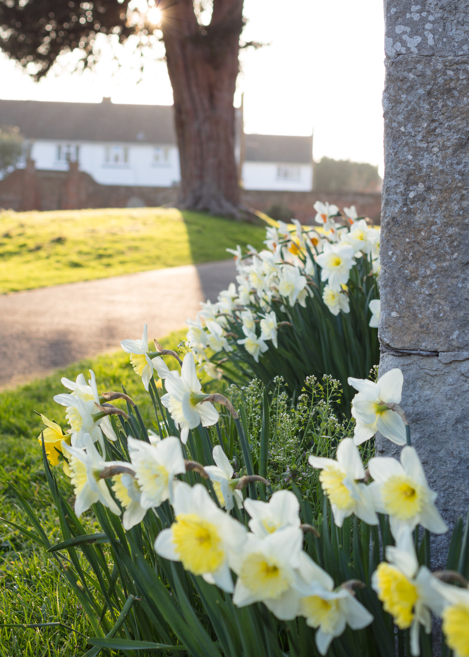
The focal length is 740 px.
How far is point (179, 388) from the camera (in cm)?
66.0
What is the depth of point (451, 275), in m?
0.72
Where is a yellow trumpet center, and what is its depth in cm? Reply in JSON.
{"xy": [396, 594], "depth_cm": 52.2}
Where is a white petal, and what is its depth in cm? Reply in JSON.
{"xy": [350, 458], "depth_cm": 59.5}
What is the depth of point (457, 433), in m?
0.72
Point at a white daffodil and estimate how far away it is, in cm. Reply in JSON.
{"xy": [202, 537], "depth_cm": 54.9}
